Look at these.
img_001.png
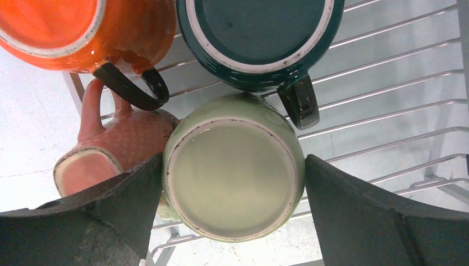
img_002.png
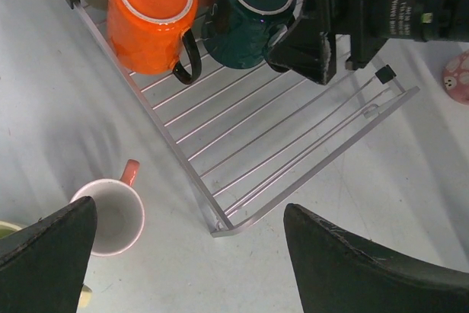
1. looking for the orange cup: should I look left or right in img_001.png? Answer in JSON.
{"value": "left"}
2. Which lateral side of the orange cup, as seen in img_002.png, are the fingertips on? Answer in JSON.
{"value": "right"}
